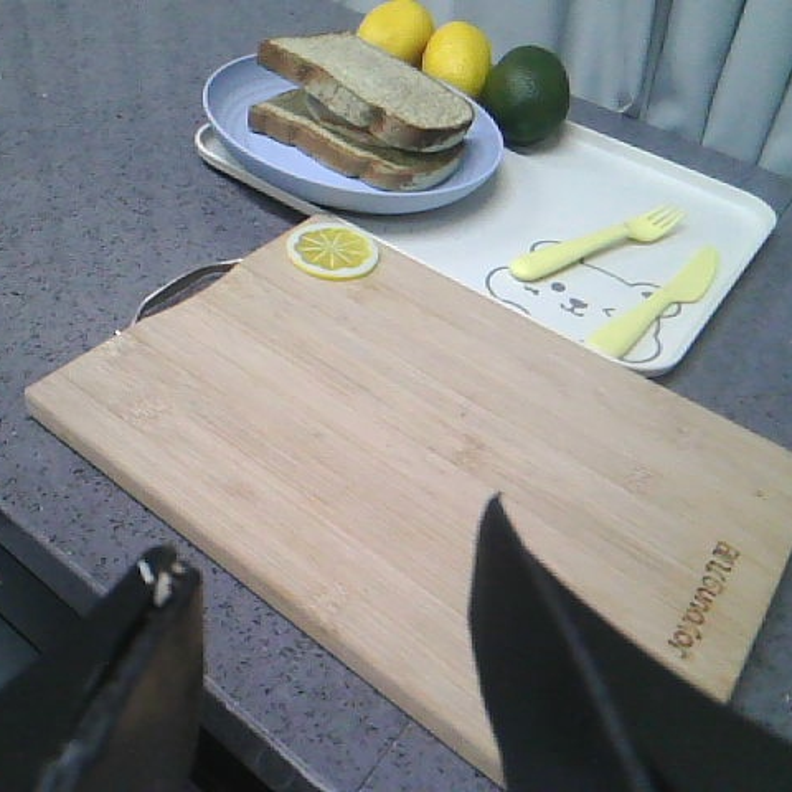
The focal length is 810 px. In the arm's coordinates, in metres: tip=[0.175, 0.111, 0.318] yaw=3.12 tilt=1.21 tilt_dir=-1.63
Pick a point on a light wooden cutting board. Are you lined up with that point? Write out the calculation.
Light wooden cutting board: pixel (322, 429)
Spot straight below the gripper: below the picture
Offset right in the picture ≈ 0.013 m
Offset up in the picture ≈ 0.215 m
Picture right, in the arm's axes = (cos(yaw), sin(yaw)) = (cos(3.12), sin(3.12)) = (-1.000, 0.022)
Picture up, in the arm's axes = (-sin(yaw), cos(yaw)) = (-0.022, -1.000)
Move = offset right × picture right + offset up × picture up = 0.013 × (-1.000, 0.022) + 0.215 × (-0.022, -1.000) = (-0.018, -0.215) m
New position = tip + move = (0.175, 0.111) + (-0.018, -0.215) = (0.157, -0.104) m
Length of the move = √((-0.018)² + (-0.215)²) = 0.216 m
Lined up (within 0.02 m)? 0.216 ≥ 0.02, so no
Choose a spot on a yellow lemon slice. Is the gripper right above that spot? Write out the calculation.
Yellow lemon slice: pixel (332, 251)
Spot straight below the gripper: below the picture
Offset right in the picture ≈ 0.019 m
Offset up in the picture ≈ 0.361 m
Picture right, in the arm's axes = (cos(yaw), sin(yaw)) = (cos(3.12), sin(3.12)) = (-1.000, 0.022)
Picture up, in the arm's axes = (-sin(yaw), cos(yaw)) = (-0.022, -1.000)
Move = offset right × picture right + offset up × picture up = 0.019 × (-1.000, 0.022) + 0.361 × (-0.022, -1.000) = (-0.027, -0.361) m
New position = tip + move = (0.175, 0.111) + (-0.027, -0.361) = (0.148, -0.250) m
Length of the move = √((-0.027)² + (-0.361)²) = 0.362 m
Lined up (within 0.02 m)? 0.362 ≥ 0.02, so no
